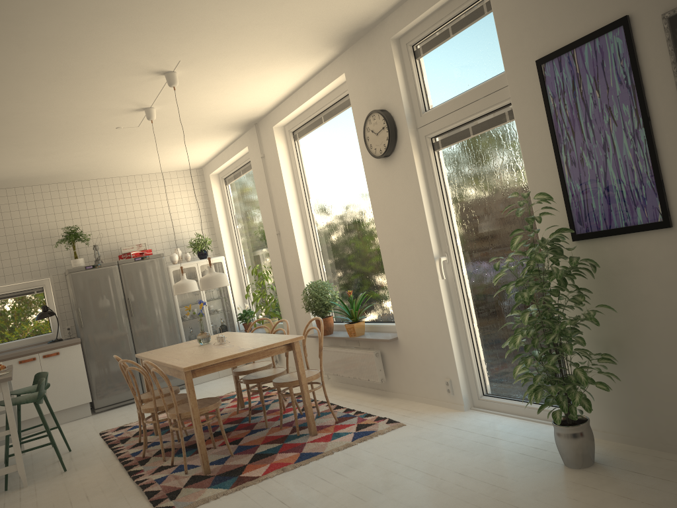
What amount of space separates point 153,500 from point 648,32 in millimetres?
3731

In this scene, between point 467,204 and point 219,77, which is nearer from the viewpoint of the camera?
point 467,204

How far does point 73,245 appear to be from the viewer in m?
7.19

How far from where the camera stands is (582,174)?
3.04m

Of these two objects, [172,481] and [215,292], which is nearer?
[172,481]

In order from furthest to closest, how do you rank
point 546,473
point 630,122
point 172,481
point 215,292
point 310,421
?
point 215,292, point 310,421, point 172,481, point 546,473, point 630,122

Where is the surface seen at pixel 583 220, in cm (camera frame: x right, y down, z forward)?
(129, -15, 309)

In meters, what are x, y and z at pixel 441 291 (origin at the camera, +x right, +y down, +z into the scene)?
(0.75, 0.30, 4.24)

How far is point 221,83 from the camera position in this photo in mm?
4933

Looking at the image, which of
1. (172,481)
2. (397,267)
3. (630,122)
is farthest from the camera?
(397,267)

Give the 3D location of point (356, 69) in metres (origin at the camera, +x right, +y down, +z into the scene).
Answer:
(0.15, -1.43, 4.68)

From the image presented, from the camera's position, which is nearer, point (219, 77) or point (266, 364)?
point (219, 77)

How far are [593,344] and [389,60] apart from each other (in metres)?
2.43

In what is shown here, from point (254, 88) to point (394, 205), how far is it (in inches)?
69.8

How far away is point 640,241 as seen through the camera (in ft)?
9.35

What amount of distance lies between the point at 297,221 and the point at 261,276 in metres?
1.67

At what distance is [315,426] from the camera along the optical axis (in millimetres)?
4339

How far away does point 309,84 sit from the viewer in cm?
536

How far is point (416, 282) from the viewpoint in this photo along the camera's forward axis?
176 inches

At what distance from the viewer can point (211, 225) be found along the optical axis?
27.6ft

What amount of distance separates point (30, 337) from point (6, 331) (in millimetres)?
274

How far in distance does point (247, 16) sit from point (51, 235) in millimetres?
4917

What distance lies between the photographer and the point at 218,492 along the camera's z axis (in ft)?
11.7
